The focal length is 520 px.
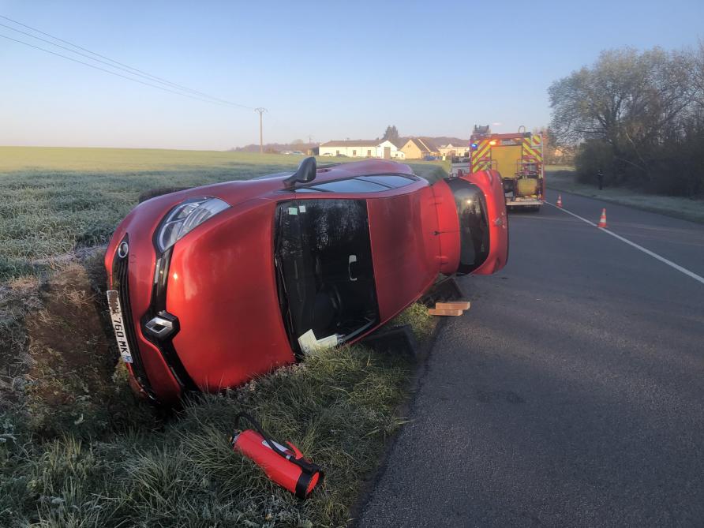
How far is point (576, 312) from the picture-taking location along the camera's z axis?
6098 mm

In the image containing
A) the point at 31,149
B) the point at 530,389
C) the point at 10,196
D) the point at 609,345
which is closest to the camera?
the point at 530,389

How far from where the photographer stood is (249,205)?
10.9 ft

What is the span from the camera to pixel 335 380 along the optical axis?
3.85 m

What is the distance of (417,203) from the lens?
5480mm

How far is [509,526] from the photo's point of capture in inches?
99.9

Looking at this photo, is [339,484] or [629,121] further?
[629,121]

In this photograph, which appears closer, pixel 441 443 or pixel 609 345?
pixel 441 443

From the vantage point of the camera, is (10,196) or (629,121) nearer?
(10,196)

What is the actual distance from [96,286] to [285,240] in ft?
4.33

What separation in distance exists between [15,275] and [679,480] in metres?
5.02

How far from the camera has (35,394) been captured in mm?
3105

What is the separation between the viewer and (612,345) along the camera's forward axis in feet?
16.5

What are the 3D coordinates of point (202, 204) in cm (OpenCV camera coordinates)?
(-93, -37, 325)

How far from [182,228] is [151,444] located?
1245 mm

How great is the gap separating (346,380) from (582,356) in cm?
230

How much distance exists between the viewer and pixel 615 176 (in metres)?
35.9

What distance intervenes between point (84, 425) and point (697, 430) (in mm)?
3861

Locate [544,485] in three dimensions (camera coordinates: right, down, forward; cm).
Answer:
(104, 120, 284)

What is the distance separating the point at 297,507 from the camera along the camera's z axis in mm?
2494

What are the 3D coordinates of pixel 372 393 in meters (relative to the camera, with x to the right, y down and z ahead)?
(0.15, 0.94, 3.78)

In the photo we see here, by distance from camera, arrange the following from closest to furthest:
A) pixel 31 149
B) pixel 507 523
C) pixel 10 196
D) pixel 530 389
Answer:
pixel 507 523, pixel 530 389, pixel 10 196, pixel 31 149

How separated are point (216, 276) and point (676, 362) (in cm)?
400
